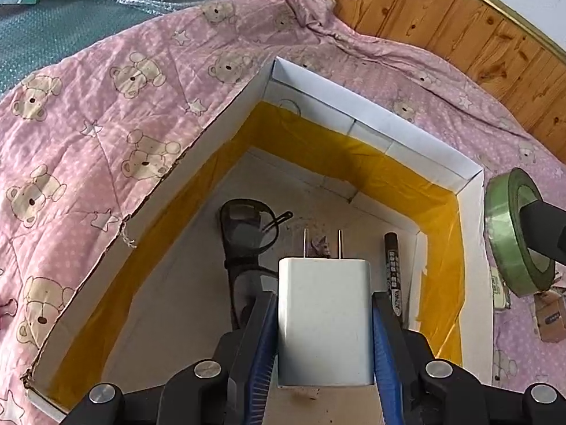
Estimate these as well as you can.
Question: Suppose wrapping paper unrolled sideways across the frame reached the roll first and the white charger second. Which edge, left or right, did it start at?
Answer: Right

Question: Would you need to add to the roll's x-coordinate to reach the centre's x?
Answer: No

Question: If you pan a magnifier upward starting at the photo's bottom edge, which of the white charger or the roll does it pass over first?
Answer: The white charger

